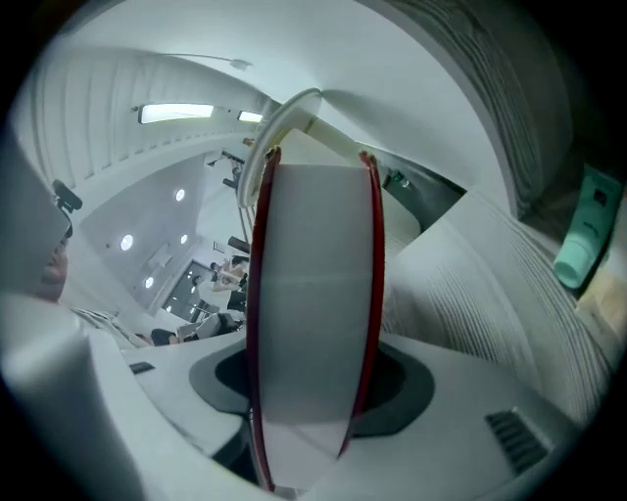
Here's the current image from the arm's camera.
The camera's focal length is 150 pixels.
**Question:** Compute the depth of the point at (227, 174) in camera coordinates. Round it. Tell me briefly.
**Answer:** The point at (227, 174) sits about 3.9 meters away.

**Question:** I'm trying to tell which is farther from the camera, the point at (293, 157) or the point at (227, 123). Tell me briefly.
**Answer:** It would be the point at (227, 123).

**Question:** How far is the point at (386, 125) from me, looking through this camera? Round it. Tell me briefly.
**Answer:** 0.5 meters, roughly.

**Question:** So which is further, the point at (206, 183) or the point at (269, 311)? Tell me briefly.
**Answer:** That would be the point at (206, 183).

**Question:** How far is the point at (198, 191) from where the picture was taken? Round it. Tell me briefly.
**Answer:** Close to 3.5 meters.

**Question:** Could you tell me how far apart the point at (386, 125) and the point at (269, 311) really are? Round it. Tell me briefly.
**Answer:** Just about 0.8 meters.

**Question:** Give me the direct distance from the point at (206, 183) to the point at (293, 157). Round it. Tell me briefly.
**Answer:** I get 4.8 meters.

